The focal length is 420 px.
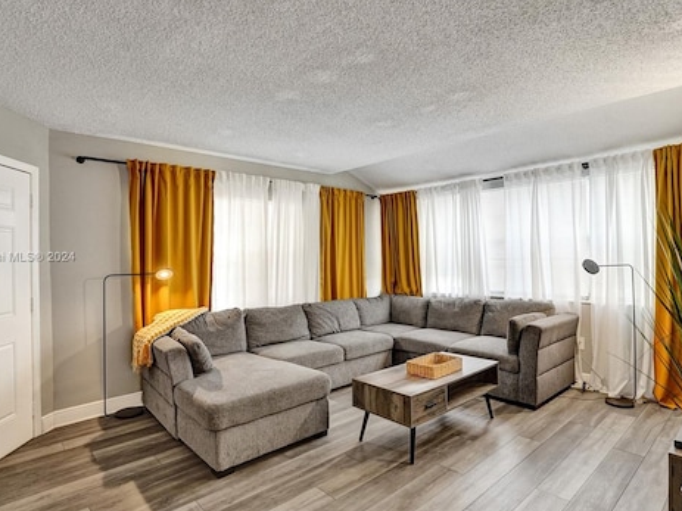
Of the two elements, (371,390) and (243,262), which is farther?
(243,262)

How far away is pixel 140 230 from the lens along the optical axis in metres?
3.84

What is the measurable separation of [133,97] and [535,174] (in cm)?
380

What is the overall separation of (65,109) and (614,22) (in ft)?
11.3

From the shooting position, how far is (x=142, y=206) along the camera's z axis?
12.6 ft

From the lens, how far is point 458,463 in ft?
8.66

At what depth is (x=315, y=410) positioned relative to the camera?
3.04 m

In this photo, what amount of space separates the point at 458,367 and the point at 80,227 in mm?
3320

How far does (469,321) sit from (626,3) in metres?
3.43

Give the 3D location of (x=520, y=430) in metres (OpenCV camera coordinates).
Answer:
(1.37, 1.33, 3.08)

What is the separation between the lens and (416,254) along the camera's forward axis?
18.2 ft

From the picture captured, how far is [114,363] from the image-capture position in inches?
147

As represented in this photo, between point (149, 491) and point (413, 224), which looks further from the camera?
point (413, 224)

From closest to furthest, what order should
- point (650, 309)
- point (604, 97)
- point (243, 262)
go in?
point (604, 97)
point (650, 309)
point (243, 262)

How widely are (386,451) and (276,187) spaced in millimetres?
3062

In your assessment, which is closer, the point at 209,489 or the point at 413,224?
the point at 209,489

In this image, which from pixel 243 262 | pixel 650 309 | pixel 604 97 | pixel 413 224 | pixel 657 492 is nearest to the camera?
pixel 657 492

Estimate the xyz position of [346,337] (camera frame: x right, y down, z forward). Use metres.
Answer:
(0.07, 0.91, 4.56)

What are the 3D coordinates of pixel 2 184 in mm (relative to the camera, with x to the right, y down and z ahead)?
(-2307, -482, 2940)

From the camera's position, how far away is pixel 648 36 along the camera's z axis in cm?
203

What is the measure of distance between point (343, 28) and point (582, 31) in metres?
1.17

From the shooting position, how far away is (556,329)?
367 centimetres

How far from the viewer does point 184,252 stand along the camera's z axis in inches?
160
